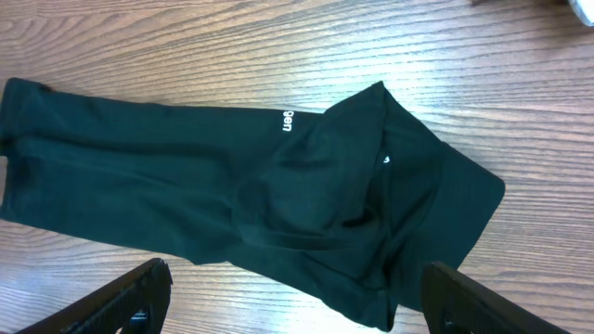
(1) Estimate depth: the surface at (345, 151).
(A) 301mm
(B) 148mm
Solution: (A) 301mm
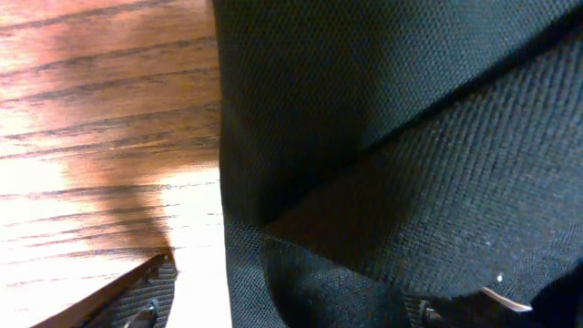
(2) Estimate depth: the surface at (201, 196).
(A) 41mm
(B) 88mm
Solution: (B) 88mm
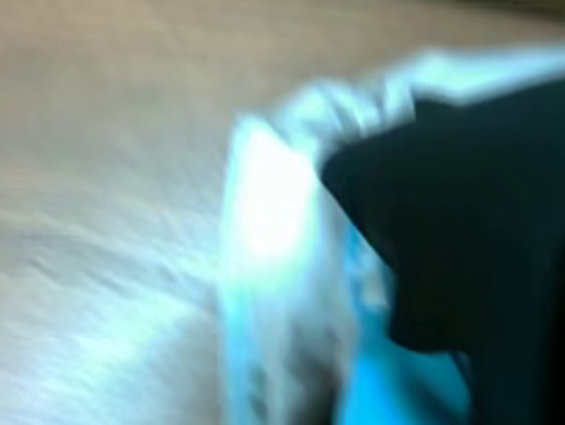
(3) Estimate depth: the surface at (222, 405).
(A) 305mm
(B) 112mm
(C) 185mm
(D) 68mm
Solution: (A) 305mm
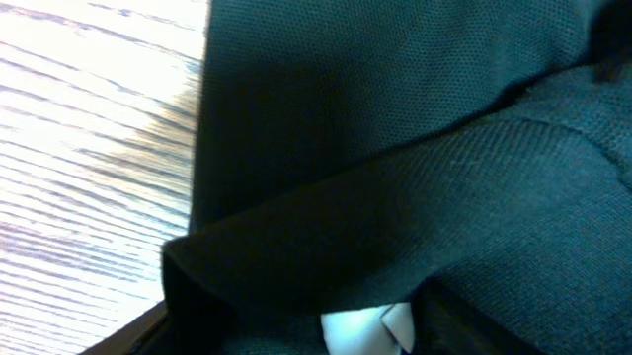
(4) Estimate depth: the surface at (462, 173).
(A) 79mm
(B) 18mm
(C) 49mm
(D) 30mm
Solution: (A) 79mm
